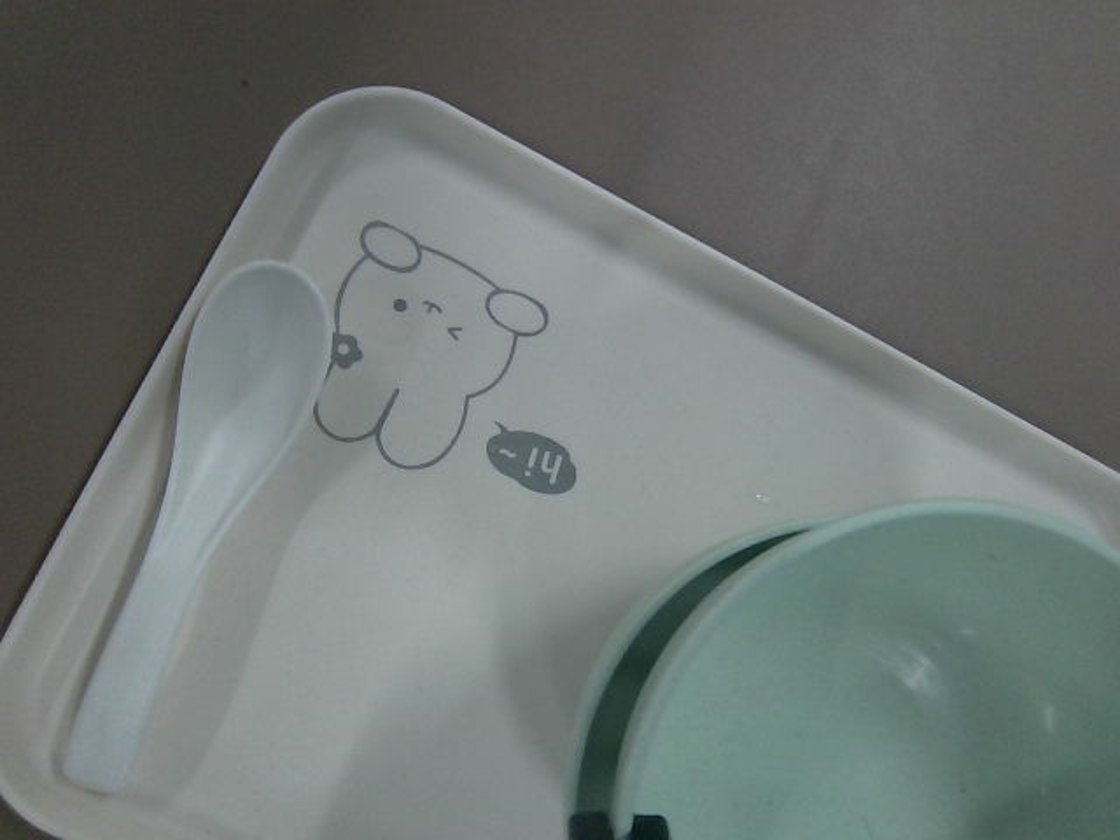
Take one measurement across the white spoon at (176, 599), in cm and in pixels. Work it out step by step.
Actual size: about 14.4 cm
Opposite edges: (112, 792), (288, 264)
Apparent size = sqrt((288 - 112)^2 + (792 - 264)^2) = 557 px
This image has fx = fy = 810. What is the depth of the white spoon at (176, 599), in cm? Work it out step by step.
Depth = focal length * actual size / apparent size = 810 * 14.4 / 557 = 20.9 cm
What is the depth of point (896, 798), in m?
0.200
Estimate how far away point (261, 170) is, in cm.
22.0
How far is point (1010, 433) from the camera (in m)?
0.259
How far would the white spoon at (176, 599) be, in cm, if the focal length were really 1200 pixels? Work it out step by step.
Depth = focal length * actual size / apparent size = 1200 * 14.4 / 557 = 31.0 cm
